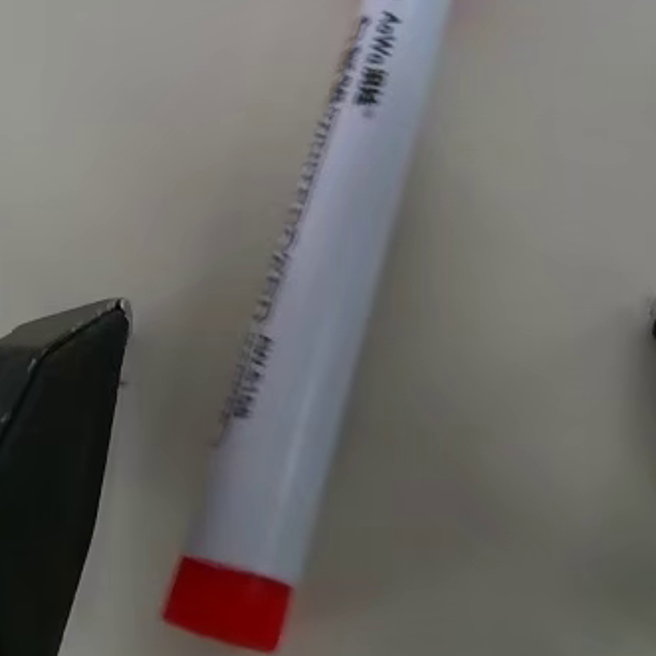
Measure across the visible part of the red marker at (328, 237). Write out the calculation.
Physical span ≈ 1.3 cm
Edge pixels: (288, 225), (385, 254)
Apparent span = √((385 − 288)² + (254 − 225)²) = 101 px
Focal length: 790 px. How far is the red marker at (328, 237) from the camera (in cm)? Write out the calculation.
Distance from the camera = focal length × physical span / apparent span = 790 × 1.3 / 101 = 10.2 cm
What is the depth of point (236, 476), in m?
0.09
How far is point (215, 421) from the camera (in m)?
0.10
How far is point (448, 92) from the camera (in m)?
0.12
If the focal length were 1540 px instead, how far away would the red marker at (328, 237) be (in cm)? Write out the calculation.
Distance from the camera = focal length × physical span / apparent span = 1540 × 1.3 / 101 = 19.8 cm
